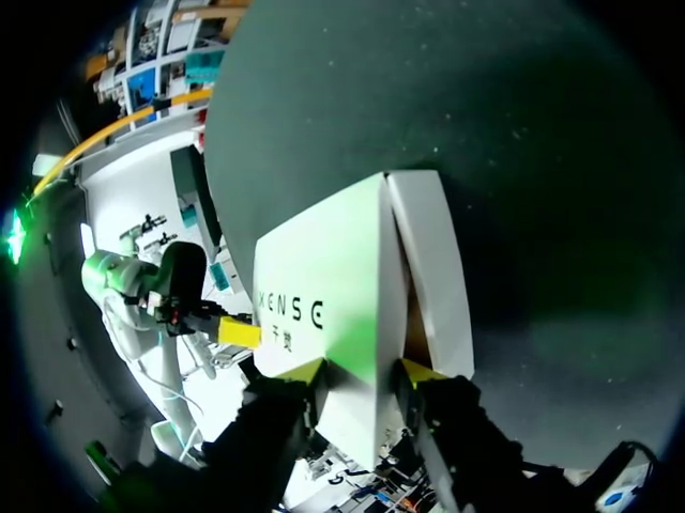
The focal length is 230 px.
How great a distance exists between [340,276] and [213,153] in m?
0.592

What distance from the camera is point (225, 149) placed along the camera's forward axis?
0.347 meters

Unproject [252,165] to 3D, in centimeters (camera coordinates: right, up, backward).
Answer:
(-15.3, 15.7, -27.1)

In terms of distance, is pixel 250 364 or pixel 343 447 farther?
pixel 250 364

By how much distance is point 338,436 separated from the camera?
0.386ft

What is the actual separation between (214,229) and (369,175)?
1.267 meters

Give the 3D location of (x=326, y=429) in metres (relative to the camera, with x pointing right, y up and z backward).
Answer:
(-0.021, -0.107, -0.127)

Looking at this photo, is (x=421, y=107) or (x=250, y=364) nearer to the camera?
(x=421, y=107)

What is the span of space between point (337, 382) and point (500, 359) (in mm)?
104

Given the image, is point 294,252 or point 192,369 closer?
point 294,252

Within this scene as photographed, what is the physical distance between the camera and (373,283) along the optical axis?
96 millimetres

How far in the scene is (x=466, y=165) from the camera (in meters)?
0.091

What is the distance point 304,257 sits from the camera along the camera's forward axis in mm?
137

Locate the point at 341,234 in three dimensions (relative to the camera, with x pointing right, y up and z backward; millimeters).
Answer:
(-8, 20, -110)

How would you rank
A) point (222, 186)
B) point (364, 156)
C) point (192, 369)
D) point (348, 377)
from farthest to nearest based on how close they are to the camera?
1. point (192, 369)
2. point (222, 186)
3. point (364, 156)
4. point (348, 377)

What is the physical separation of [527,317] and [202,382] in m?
3.491

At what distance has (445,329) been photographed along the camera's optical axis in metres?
0.107

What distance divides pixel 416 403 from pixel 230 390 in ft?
11.547

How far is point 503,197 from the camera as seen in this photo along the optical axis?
0.276 ft

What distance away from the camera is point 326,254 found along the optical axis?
119 millimetres

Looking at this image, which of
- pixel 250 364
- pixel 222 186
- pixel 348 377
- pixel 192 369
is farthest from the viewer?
pixel 250 364

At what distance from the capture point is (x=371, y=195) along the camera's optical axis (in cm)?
9.6

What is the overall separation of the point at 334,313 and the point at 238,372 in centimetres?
336.3
